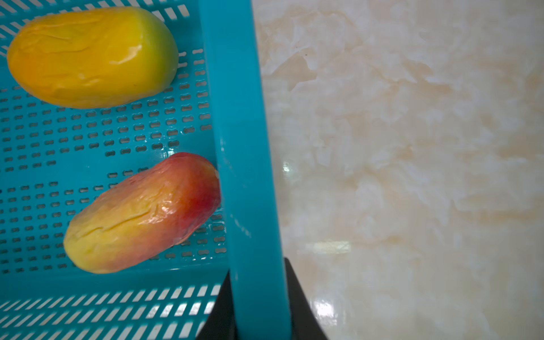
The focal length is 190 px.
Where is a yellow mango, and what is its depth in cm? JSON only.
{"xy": [91, 57], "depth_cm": 11.4}
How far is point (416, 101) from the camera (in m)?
0.169
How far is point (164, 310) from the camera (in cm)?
13.1
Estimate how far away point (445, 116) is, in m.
0.167
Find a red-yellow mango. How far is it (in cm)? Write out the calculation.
Position in the image: (141, 214)
Edges: (125, 179), (162, 251)
Apparent span = sqrt((162 - 125)^2 + (251 - 179)^2) = 81 px
True span ≈ 4.9 cm
Distance from the camera = focal length * true span / apparent span = 190 * 4.9 / 81 = 11.5 cm
